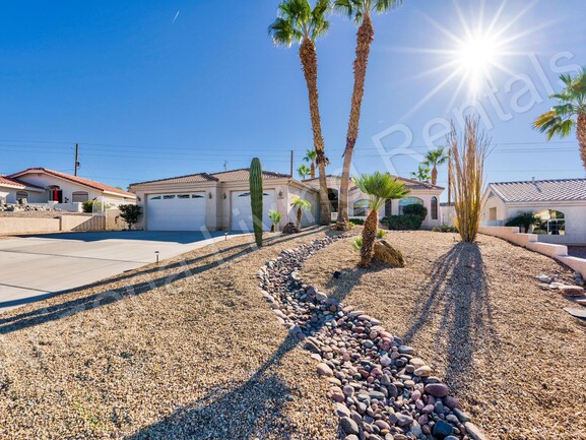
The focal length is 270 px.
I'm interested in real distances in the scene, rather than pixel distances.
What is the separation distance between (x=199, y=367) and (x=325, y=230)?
991cm

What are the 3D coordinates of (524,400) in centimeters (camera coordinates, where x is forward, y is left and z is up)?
(258, -220, -172)

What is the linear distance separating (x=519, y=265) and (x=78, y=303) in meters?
8.83

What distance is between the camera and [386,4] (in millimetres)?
12593

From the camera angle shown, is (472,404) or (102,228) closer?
(472,404)

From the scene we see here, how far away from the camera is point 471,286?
5104mm

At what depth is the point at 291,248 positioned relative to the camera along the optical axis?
312 inches

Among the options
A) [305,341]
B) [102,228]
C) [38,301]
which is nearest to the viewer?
[305,341]

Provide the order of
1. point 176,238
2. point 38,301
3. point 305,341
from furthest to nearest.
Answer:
1. point 176,238
2. point 38,301
3. point 305,341

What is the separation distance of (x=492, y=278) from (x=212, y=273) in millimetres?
5704

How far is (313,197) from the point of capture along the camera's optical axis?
2064cm

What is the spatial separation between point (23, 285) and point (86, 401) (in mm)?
4638

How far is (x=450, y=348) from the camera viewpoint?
3.35 m

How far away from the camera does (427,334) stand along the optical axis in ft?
11.9

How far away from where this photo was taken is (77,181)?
82.4 ft

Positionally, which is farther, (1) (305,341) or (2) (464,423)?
(1) (305,341)

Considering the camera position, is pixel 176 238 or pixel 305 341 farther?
pixel 176 238

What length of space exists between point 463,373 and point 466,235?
7.07 metres

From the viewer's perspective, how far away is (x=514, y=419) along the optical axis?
2.41m

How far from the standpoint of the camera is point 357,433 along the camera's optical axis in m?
2.25

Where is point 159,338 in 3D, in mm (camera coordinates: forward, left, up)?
(3253, 1635, -1458)

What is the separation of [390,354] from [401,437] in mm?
1088

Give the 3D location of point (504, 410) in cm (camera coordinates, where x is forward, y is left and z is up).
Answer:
(249, -194, -174)
